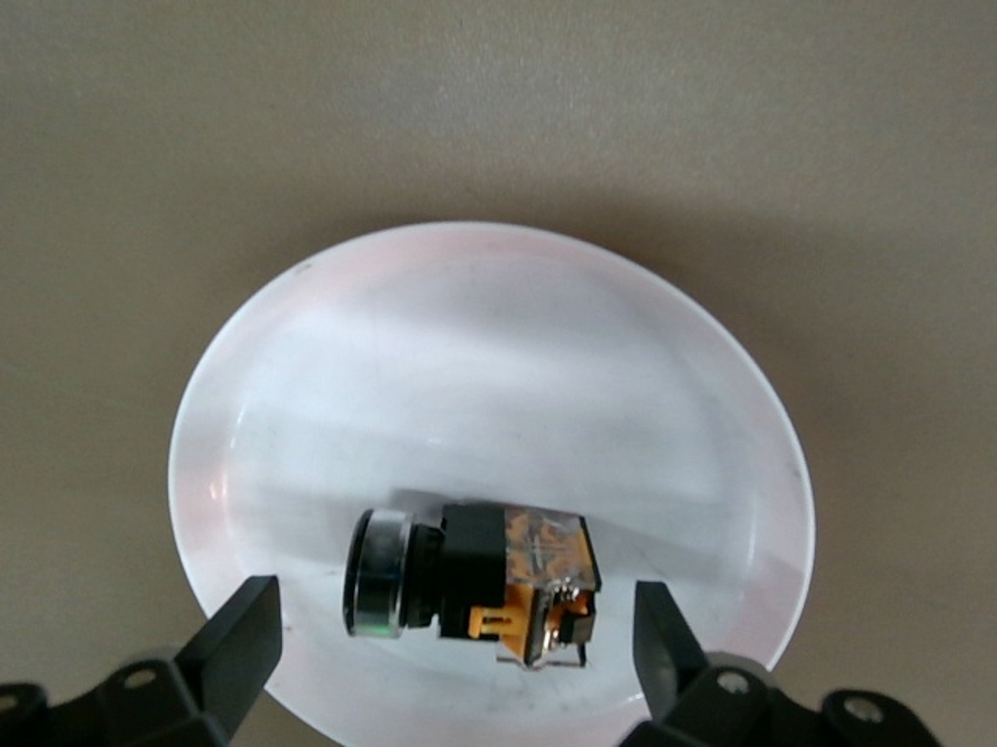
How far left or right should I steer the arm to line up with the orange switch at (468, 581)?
Right: 0.002 meters.
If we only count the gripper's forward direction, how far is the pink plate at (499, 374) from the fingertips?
0.016 meters.
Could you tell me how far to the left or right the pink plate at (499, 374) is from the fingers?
Right: 0.010 meters.
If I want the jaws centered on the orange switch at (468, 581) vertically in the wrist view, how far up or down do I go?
Up: 0.008 meters.
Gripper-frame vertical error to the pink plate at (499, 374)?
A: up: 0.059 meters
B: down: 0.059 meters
A: up: 0.059 meters
